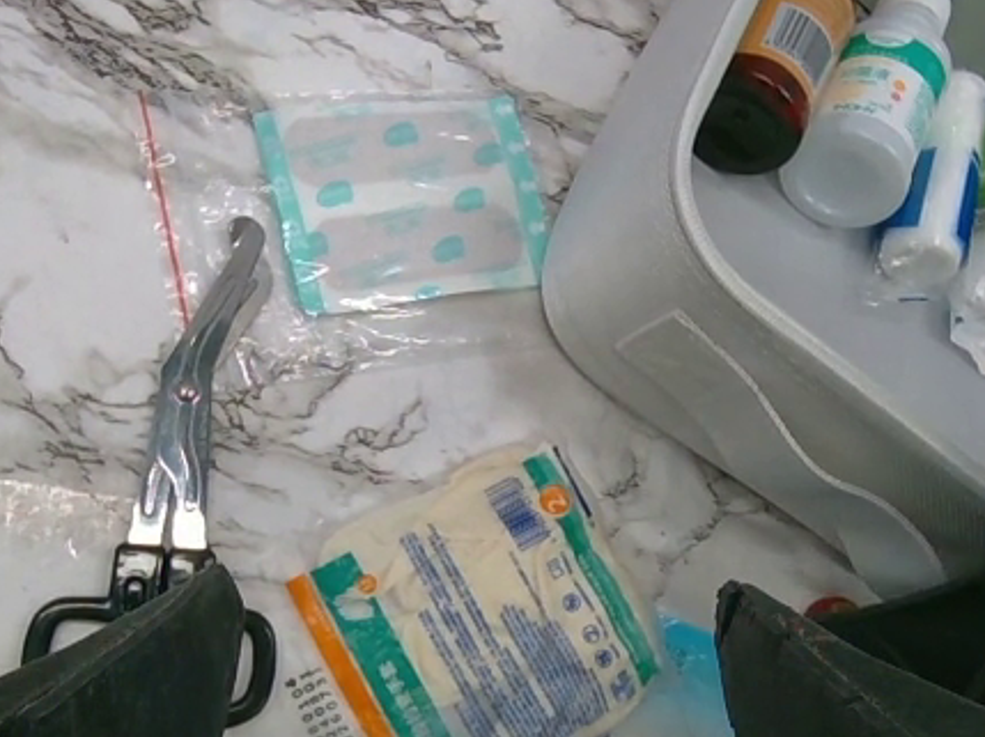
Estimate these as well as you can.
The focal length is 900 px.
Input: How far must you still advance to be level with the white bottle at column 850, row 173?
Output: 0.21 m
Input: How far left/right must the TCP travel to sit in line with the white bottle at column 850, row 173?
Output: 0.13 m right
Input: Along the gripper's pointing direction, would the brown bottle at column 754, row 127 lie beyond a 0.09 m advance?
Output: yes
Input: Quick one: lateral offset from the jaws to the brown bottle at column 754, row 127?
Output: 0.09 m right
